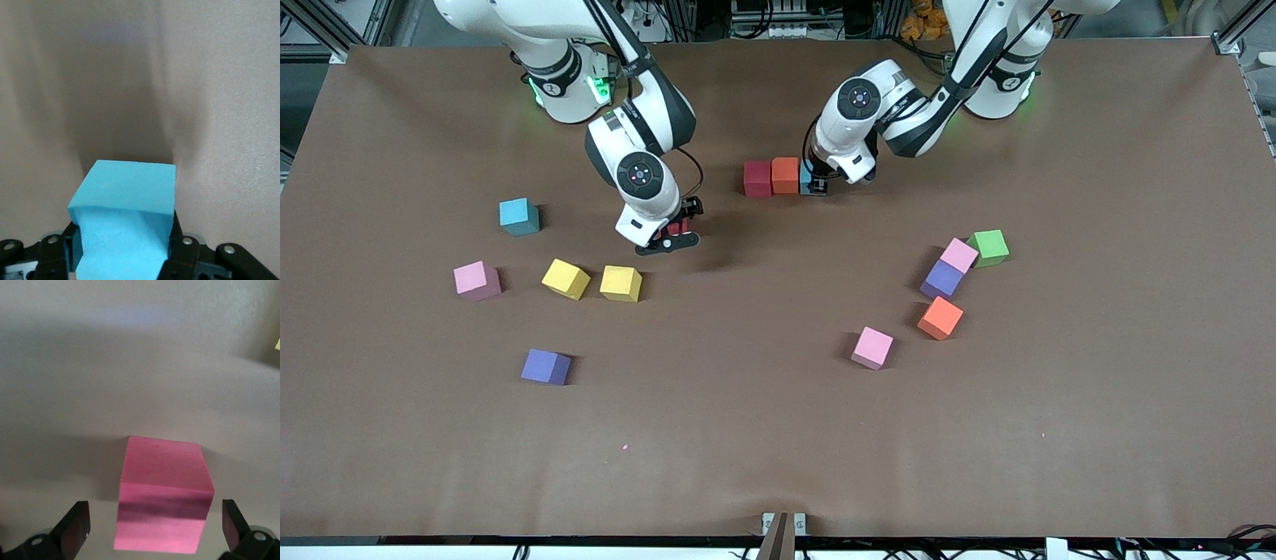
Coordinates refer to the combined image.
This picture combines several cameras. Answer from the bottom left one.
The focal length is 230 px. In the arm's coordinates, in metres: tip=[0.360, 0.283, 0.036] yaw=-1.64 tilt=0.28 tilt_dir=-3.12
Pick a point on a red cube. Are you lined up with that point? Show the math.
Red cube: at (161, 493)
Where the gripper would land: (156, 503)
Error right in the picture ≈ 0.004 m
Error up in the picture ≈ 0.024 m
Picture right, in the arm's axes = (cos(yaw), sin(yaw)) = (cos(-1.64), sin(-1.64)) = (-0.069, -0.998)
Picture up, in the arm's axes = (-sin(yaw), cos(yaw)) = (0.998, -0.069)
Move = error right × picture right + error up × picture up = 0.004 × (-0.069, -0.998) + 0.024 × (0.998, -0.069) = (0.024, -0.006) m
New position = tip + move = (0.360, 0.283) + (0.024, -0.006) = (0.384, 0.277) m
Length of the move = √(0.024² + (-0.006)²) = 0.025 m
Lined up (within 0.02 m)? 0.025 ≥ 0.02, so no
